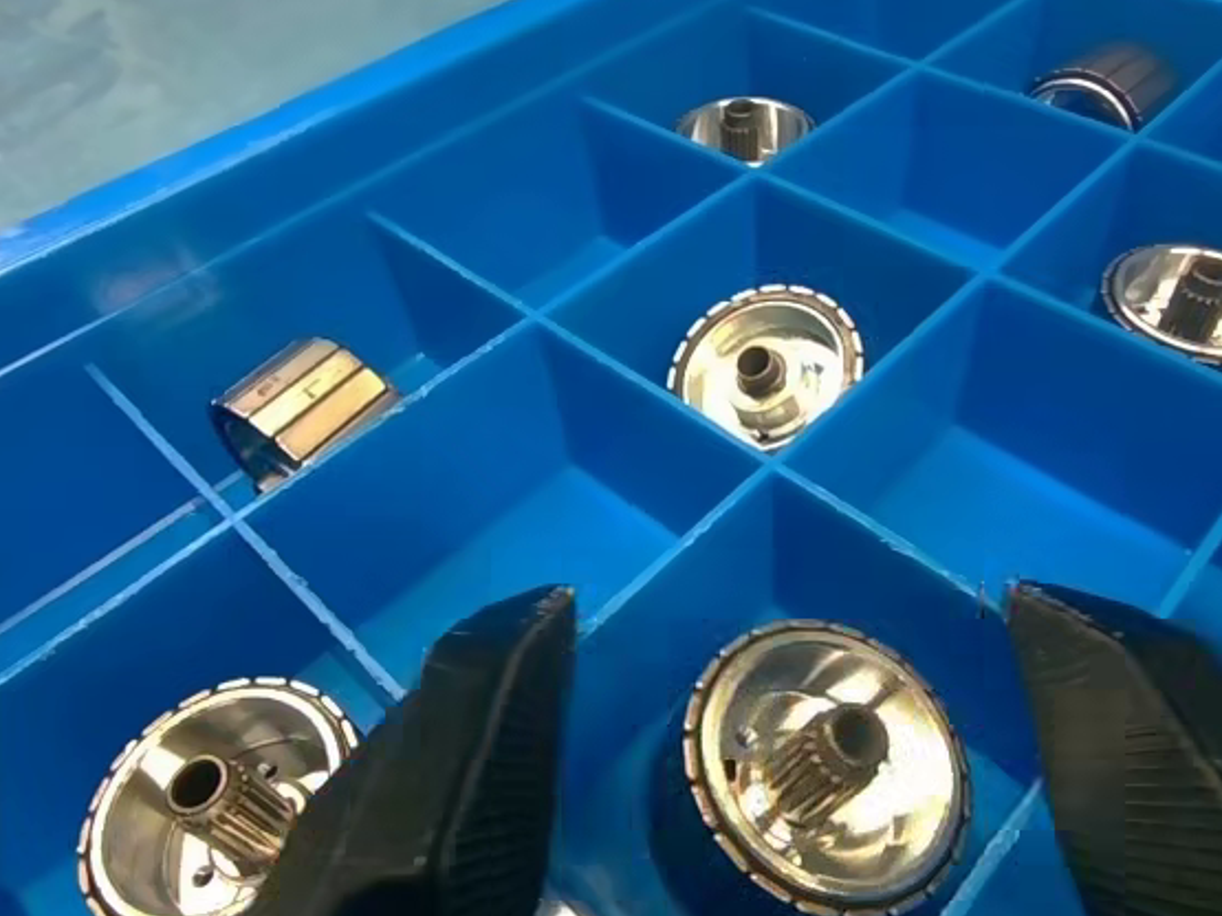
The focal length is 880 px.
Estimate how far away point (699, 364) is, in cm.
15.3
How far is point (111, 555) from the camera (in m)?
0.158
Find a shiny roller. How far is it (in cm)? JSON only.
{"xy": [826, 767], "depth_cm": 10.1}
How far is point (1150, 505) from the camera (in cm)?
15.0
